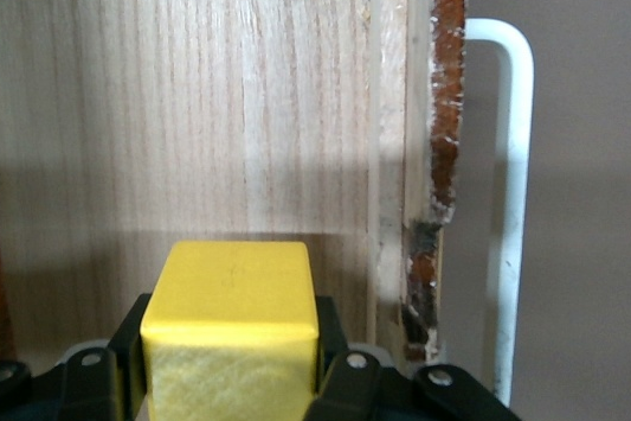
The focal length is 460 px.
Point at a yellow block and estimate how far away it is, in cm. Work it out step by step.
Pixel: (231, 325)
Endpoints: (142, 339), (317, 339)
Size in the image = 317 - 142 = 175 px
Physical size ~ 5.0 cm
Depth = focal length * physical size / size in the image = 460 * 5.0 / 175 = 13.1 cm
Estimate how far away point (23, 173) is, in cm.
22.6
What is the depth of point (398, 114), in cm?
14.8
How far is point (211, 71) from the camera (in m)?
0.205
